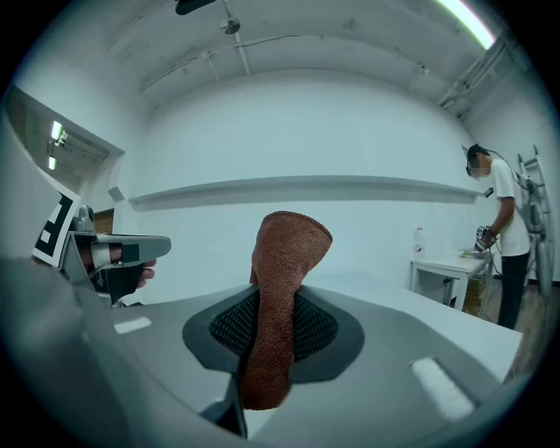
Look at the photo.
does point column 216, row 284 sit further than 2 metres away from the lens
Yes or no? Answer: no
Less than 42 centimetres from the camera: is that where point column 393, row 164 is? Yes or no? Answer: no
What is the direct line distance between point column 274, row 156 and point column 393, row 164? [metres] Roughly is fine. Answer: I get 0.99 metres.
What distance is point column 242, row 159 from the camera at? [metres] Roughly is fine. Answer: About 0.96 metres.
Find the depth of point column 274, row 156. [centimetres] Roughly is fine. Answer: Close to 94 centimetres.
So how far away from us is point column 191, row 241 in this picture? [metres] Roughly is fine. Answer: I'd estimate 1.08 metres.
